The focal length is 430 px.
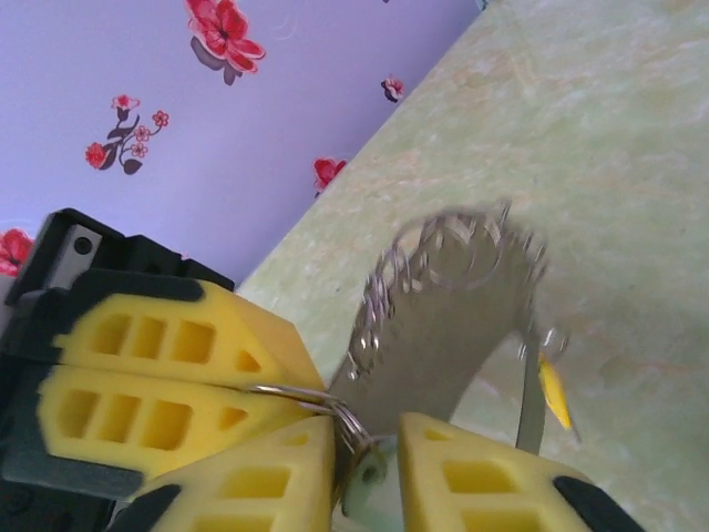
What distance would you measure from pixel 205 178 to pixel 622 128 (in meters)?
0.517

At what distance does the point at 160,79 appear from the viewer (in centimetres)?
56.0

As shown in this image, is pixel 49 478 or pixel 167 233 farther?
pixel 167 233

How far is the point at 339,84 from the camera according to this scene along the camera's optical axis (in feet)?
2.203

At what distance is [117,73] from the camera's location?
53.7cm

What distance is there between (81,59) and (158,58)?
87 millimetres

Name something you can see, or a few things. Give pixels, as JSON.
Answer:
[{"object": "keyring", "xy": [443, 334]}]

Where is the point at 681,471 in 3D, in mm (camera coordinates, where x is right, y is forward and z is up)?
(151, 198, -95)

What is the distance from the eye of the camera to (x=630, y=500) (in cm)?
20.3

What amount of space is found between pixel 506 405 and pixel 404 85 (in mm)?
599

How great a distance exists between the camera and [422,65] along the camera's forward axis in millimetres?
725

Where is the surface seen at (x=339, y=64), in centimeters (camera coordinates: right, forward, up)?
(-2.8, 66.1, 31.1)

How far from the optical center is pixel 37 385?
106mm

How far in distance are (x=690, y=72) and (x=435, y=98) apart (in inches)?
11.71

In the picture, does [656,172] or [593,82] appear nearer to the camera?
[656,172]

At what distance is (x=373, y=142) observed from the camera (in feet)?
2.006

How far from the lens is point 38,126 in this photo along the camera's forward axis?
0.517 m

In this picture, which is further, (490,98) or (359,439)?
(490,98)
